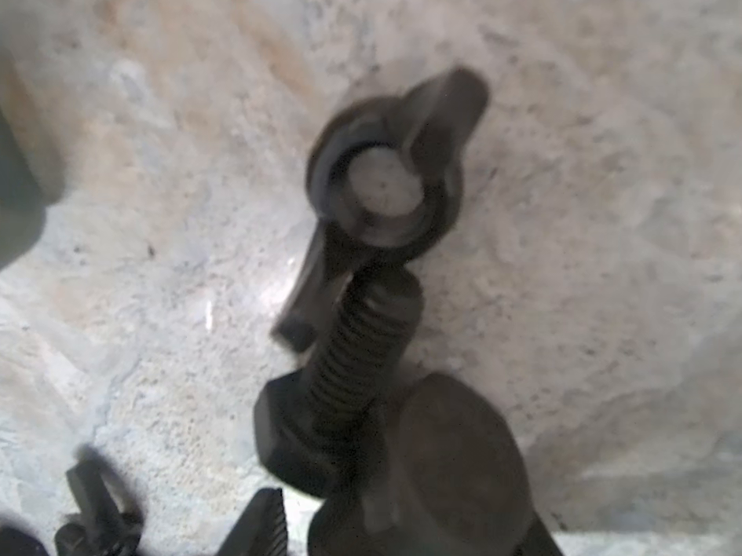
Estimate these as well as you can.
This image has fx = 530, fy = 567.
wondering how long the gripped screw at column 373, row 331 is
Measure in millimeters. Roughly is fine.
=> 29
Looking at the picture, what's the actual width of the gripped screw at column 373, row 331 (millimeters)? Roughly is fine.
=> 10
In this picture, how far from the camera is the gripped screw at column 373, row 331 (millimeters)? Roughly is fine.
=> 72
